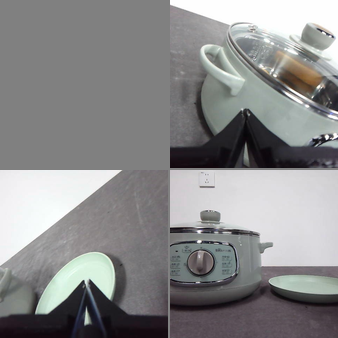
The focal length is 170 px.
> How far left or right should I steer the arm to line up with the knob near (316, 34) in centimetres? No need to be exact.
10cm to the right
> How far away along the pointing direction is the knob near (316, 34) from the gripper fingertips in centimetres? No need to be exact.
12cm
